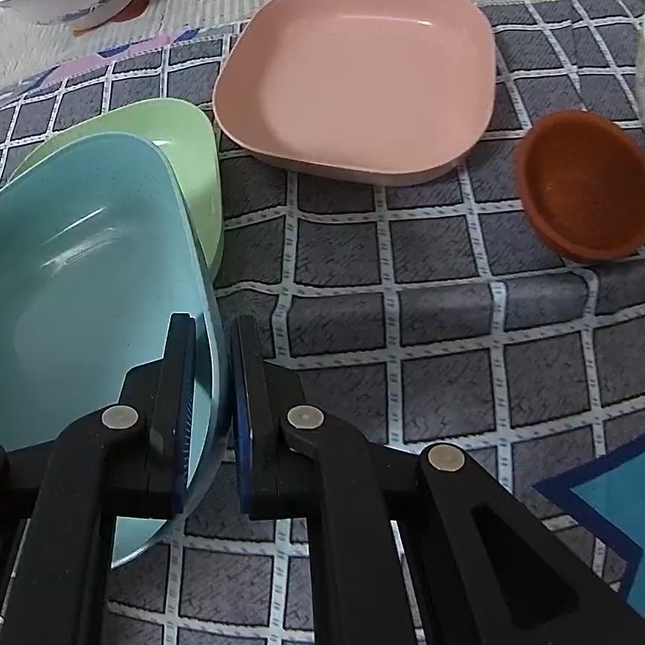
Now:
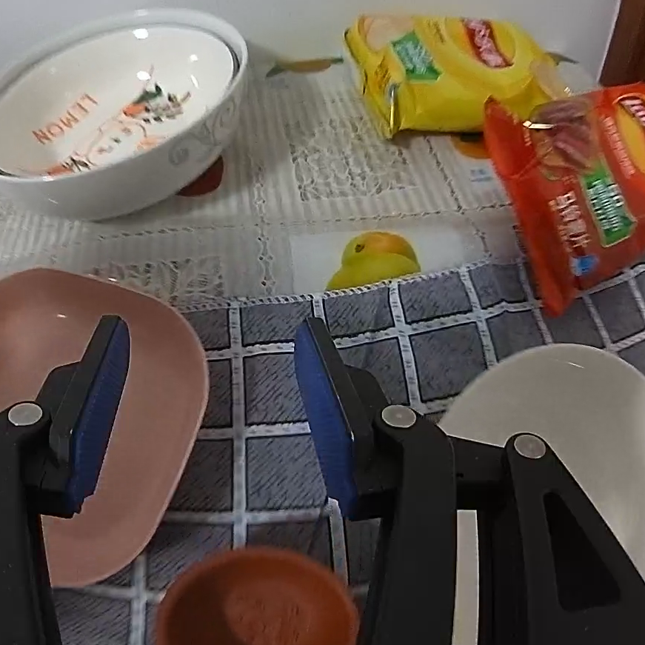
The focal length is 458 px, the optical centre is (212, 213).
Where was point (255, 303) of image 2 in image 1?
[487, 4]
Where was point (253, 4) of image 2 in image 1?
out of view
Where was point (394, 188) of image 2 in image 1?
out of view
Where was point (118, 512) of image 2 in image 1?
[440, 131]
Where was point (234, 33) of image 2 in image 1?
out of view
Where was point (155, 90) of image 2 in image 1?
out of view
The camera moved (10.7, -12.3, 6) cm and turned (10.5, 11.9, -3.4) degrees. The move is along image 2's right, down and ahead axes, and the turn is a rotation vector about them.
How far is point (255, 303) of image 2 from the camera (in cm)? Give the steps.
In image 1: (487, 4)
Lens distortion: too large to triangulate
Estimated depth ≈ 22.5 cm
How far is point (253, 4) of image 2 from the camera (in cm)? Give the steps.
In image 1: out of view, so can't triangulate
Estimated depth ≈ 35.0 cm
